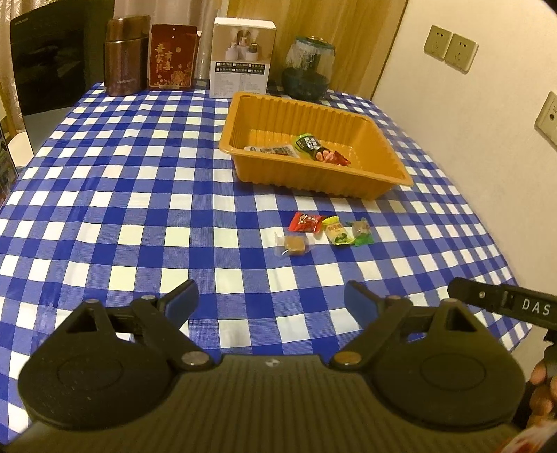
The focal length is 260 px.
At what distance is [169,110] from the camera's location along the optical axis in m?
0.466

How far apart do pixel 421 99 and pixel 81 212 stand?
0.775 m

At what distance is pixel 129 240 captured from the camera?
0.838 ft

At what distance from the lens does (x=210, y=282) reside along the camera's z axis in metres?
0.246

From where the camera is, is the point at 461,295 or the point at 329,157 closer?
the point at 461,295

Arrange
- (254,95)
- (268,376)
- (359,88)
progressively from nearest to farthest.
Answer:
(268,376)
(254,95)
(359,88)

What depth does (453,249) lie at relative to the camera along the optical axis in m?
0.348

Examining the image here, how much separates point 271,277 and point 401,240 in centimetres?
20.3

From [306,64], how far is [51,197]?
0.585m

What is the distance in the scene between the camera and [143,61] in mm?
466

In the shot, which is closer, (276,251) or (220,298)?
(220,298)

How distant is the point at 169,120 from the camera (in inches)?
17.32

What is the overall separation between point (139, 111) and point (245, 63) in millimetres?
250

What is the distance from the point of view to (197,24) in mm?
1081

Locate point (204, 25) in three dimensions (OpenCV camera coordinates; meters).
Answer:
(-0.367, -1.061, 1.096)

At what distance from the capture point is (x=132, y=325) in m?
0.079

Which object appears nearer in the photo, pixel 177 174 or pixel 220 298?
pixel 220 298

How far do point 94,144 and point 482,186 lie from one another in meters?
0.758

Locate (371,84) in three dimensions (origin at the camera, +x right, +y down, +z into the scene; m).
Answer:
(0.328, -0.444, 0.724)

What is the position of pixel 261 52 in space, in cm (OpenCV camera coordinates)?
(-2.2, -36.3, 48.0)

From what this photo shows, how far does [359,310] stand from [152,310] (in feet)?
0.293

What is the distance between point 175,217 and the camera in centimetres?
29.3

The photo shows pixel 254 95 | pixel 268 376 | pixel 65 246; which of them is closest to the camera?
pixel 268 376
